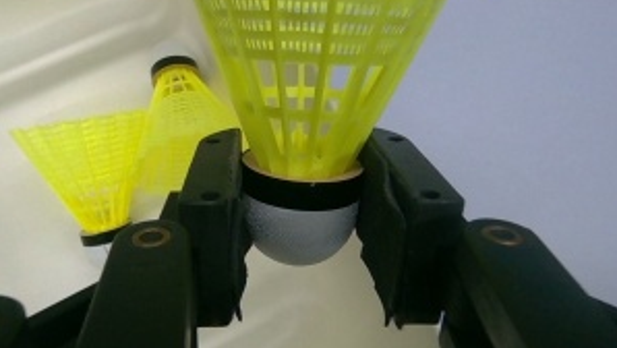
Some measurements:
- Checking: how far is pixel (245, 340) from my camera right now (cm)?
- Maybe 24.3 cm.
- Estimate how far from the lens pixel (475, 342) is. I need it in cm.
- Maybe 7.7 cm.
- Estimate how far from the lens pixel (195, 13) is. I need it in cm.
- I'd say 26.6 cm.
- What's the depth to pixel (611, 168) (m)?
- Close to 0.304 m.
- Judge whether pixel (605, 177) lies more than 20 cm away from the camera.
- yes
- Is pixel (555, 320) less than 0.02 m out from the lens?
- no
